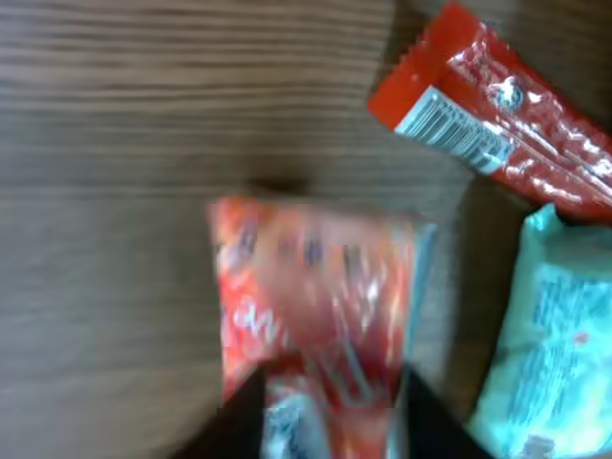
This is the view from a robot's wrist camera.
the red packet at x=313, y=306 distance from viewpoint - 3.4in.
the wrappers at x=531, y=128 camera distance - 4.5in.
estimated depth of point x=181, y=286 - 5.1in.
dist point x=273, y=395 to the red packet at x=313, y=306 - 0.8in.
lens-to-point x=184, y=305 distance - 5.2in.
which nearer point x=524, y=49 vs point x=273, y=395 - Point x=273, y=395.
